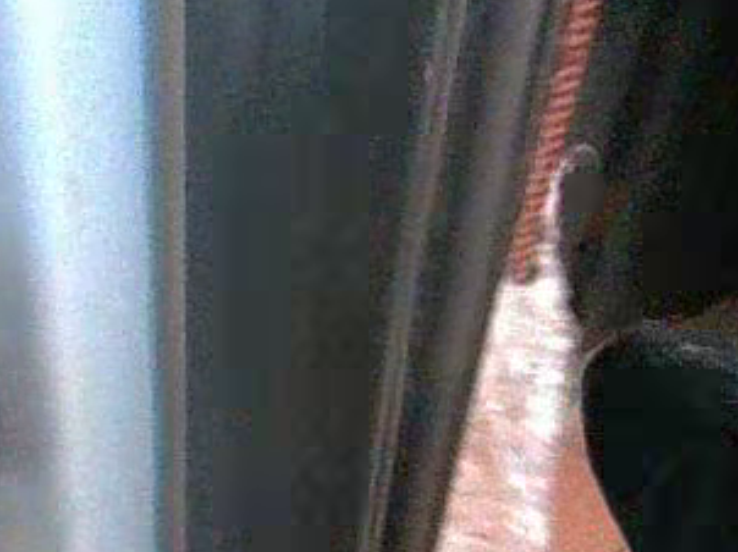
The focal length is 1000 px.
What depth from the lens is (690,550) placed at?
0.086 meters

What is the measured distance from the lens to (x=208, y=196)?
11.3 cm

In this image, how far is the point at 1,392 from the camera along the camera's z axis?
96 millimetres

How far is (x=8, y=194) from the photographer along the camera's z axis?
0.086 m

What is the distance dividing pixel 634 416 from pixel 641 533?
11 mm

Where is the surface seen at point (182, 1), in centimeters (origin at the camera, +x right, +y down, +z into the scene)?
(-1.7, -2.5, 9.2)

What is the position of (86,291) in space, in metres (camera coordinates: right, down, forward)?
(-0.027, 0.001, 0.093)

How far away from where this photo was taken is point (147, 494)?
4.40 inches

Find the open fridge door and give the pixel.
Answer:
[238, 233]

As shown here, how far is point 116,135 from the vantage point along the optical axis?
9.0 cm

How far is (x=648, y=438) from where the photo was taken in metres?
0.097

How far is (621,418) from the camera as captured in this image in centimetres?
10.3
